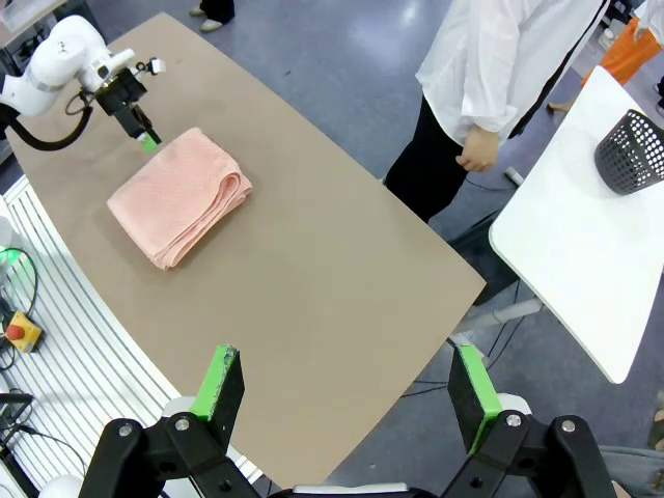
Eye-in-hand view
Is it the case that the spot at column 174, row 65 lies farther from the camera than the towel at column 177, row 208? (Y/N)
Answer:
Y
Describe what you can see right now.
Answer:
A folded pink towel lies on a tan tabletop near a white robot arm, with a person in a white shirt standing by the table, a white table holding a dark basket to the right, and my green-tipped gripper fingers in the foreground.
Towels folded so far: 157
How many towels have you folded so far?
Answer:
157 towels
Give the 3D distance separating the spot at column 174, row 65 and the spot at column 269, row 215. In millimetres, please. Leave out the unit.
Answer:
512
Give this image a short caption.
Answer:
A robot's view of a folded pink towel on a tan table, with another robot arm close by.
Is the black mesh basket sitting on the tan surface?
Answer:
No, it's on the white table.
